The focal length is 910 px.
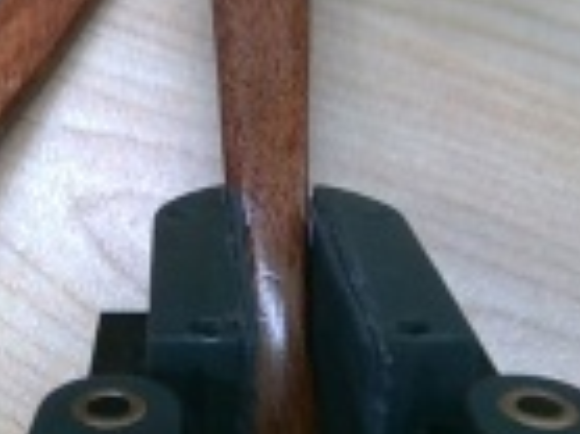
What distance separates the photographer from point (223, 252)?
86 millimetres

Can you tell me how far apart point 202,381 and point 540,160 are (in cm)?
7.3

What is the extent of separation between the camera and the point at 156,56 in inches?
5.26

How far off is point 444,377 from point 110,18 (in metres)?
0.083

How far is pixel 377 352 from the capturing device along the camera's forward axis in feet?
0.247

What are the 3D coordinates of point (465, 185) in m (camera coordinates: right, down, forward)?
(0.024, -0.004, 0.129)

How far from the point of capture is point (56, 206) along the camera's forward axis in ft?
0.411

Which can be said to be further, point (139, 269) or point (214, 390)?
point (139, 269)

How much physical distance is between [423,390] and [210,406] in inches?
0.69

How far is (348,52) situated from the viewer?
0.135 metres

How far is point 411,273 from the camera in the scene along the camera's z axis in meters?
0.084

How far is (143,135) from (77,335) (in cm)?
3.0

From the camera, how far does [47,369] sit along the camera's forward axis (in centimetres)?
11.8

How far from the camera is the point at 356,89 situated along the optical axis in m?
0.133

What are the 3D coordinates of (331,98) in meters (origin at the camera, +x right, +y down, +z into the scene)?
(0.006, -0.017, 0.133)

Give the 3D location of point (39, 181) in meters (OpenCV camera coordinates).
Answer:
(-0.036, -0.005, 0.126)

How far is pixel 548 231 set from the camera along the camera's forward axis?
127mm
